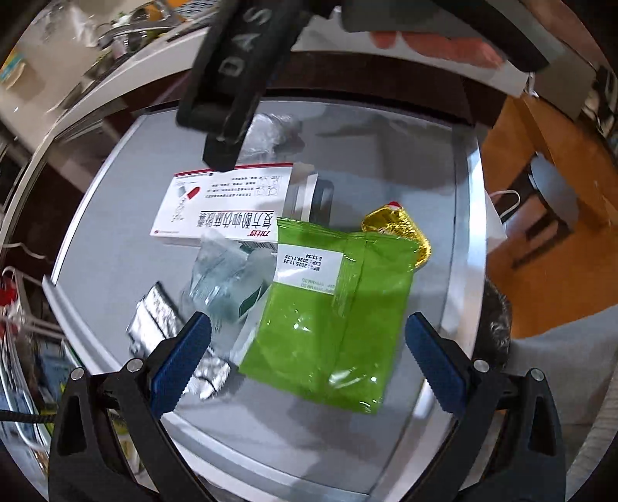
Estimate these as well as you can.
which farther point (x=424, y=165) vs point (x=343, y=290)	point (x=424, y=165)
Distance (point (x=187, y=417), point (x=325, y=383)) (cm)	12.0
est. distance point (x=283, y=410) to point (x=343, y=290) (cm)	9.5
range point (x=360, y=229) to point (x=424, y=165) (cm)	9.2
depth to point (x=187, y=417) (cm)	13.8
